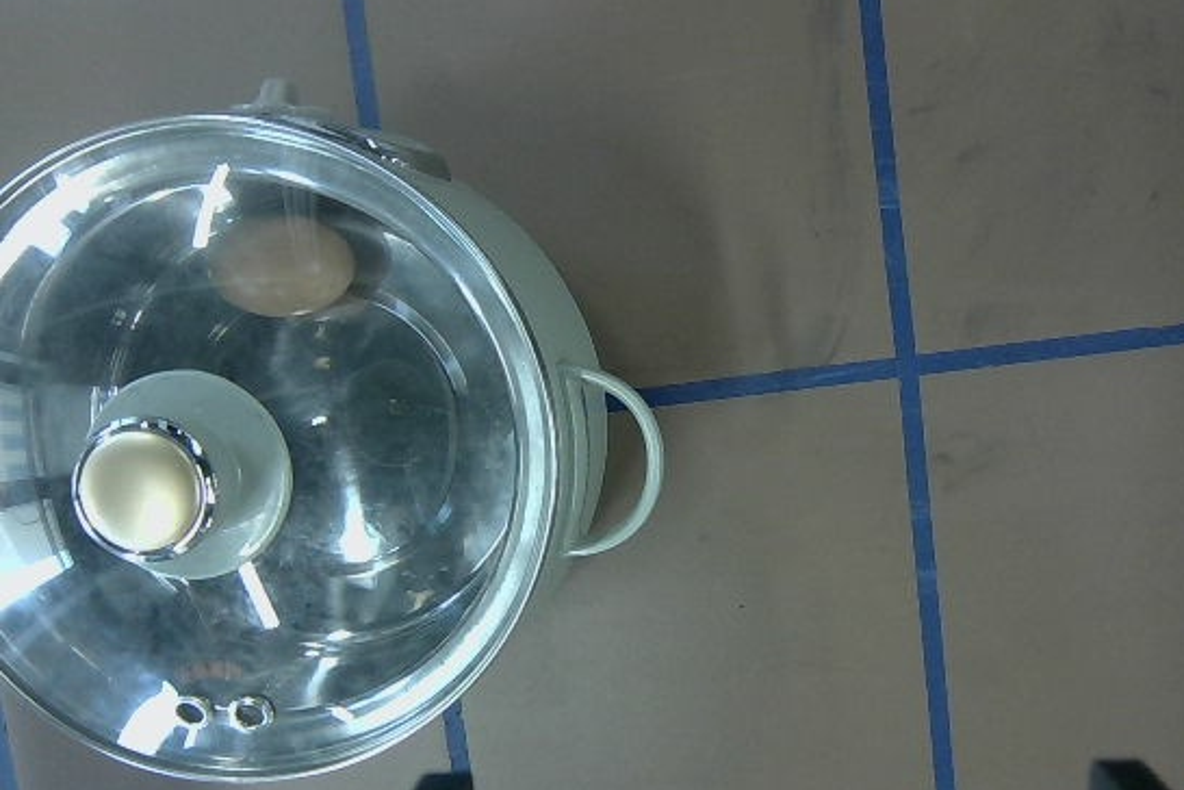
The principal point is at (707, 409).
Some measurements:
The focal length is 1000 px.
Using the camera axes x forward, y left, z up, what are the x, y, z coordinates of the round beige knob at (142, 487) in centimetres? (30.0, 17.0, -2.3)
What are the coordinates, in centimetres, of the tan egg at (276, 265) in a camera-centered frame with axes x forward, y left, z up? (41.3, 17.8, 5.9)
